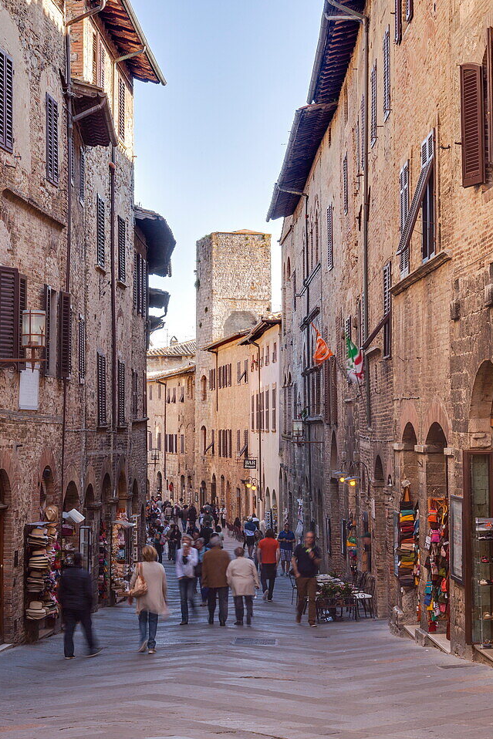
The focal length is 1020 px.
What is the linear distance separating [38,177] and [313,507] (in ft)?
54.8

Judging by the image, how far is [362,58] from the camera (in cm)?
2019

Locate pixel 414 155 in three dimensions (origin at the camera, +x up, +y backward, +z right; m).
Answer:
(3.12, -14.84, 2.45)

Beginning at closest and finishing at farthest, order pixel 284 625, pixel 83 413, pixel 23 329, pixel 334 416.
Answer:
pixel 23 329 < pixel 284 625 < pixel 83 413 < pixel 334 416

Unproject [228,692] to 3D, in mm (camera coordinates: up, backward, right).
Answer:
(-3159, -10079, -174)

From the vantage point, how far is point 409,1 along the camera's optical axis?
49.0ft

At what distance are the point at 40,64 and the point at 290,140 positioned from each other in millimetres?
13130

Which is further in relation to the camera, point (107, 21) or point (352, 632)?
point (107, 21)

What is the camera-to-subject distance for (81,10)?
21961mm

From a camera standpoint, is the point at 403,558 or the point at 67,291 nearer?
the point at 403,558

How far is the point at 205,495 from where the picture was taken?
210 feet

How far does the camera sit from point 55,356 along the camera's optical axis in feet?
59.7

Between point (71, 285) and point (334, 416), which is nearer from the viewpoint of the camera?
point (71, 285)

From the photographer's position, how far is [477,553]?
36.5 feet

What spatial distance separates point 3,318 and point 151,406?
63283 millimetres

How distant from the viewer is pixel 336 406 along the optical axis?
2588 centimetres

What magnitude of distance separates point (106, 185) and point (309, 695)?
16.0 m

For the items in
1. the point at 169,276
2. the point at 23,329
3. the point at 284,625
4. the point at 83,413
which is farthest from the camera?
the point at 169,276

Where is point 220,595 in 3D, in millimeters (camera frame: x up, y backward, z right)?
(-3758, -17122, -437)

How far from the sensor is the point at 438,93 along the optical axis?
13.0 meters

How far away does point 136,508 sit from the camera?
93.7 feet

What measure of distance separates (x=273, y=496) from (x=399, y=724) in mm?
37098

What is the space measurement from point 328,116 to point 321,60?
4.11 m
